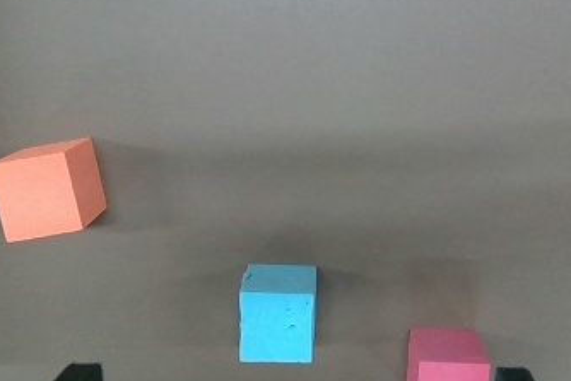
### Can you estimate how wide the blue block at pixel x=276, y=291 actually is in inches? Digits only.
2.2

